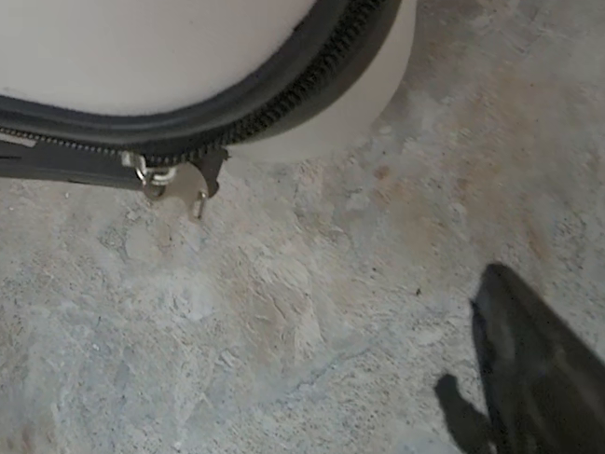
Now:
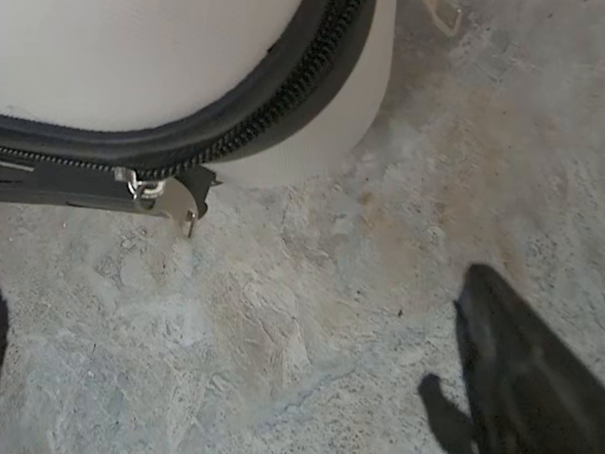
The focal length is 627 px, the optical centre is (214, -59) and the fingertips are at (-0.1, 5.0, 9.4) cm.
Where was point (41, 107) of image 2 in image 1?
[41, 89]
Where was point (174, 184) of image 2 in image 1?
[186, 169]
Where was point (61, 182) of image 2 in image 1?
[64, 161]
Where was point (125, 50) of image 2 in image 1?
[136, 30]
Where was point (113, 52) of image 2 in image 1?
[123, 32]
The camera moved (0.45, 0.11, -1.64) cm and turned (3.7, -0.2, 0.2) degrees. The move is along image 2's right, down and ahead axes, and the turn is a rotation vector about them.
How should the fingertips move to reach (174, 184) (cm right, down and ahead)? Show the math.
Match in image 1: (186, 169)
Lens distortion: small
Corrected for the turn = (186, 169) rotated by (-3.7, 0.2, -0.2) degrees = (188, 216)
Shift in y = 216 - 184 = 32 px
Pixels from centre = 216 - (-59) = 275 px
Depth = (focal length × move down - pixels from centre × move ahead) / shift = (627 × 0.11 - 275 × (-1.64)) / 32 = (68.97 - (-451)) / 32 = 519.97 / 32 = 16.2 cm
Right of the camera ≈ -1.0 cm
Down from the camera ≈ 5.8 cm
From the fingertips = (right, down, depth) - fingertips = (-1.0, 5.8, 16.2) - (-0.1, 5.0, 9.4) = (-0.9, 0.8, 6.8) cm
Between the fingers? no
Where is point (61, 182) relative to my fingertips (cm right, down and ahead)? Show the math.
Match in image 1: (64, 161)
Lens distortion: small, but non-square pixels can throw off triangulation
Depth by eye ≈ 17.4 cm
Right of the camera ≈ -4.2 cm
Down from the camera ≈ 6.2 cm
From the fingertips = (right, down, depth) - fingertips = (-4.2, 6.2, 17.4) - (-0.1, 5.0, 9.4) = (-4.1, 1.2, 8.0) cm
Between the fingers? no
